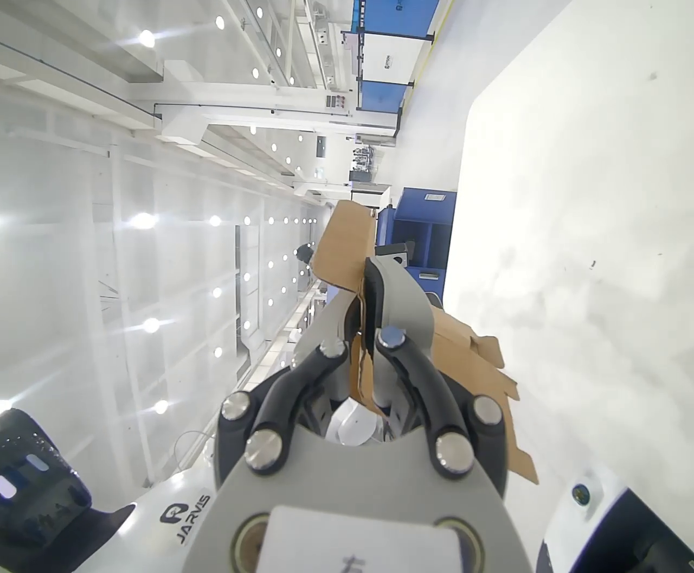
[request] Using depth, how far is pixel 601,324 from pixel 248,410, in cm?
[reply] Best guess: 38.6 centimeters.
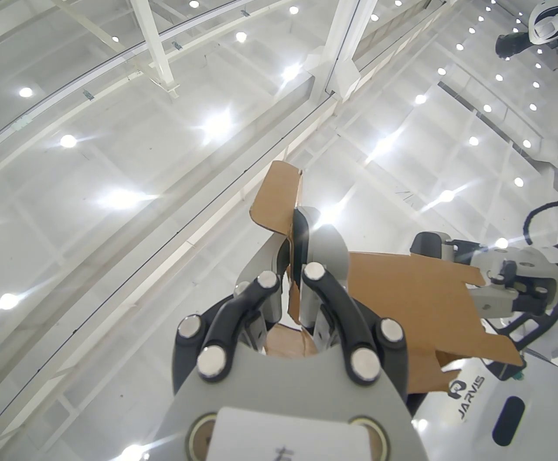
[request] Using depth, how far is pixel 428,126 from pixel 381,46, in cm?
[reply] Best guess: 237.5 centimeters.
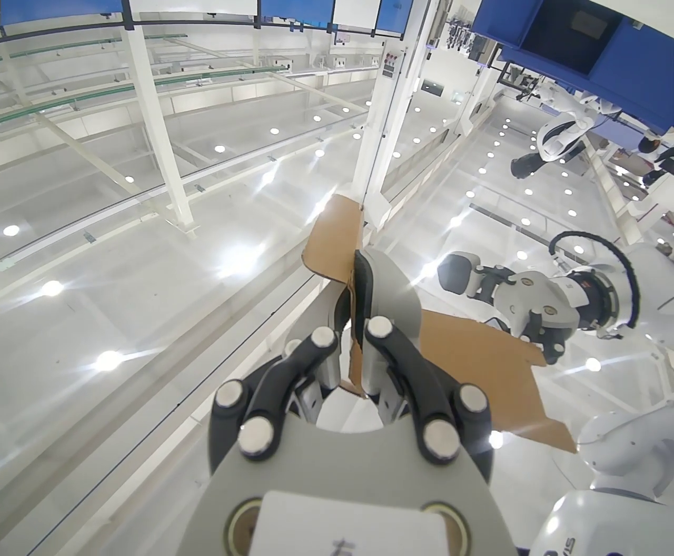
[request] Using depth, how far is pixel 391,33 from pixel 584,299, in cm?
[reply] Best guess: 619.4 centimeters.
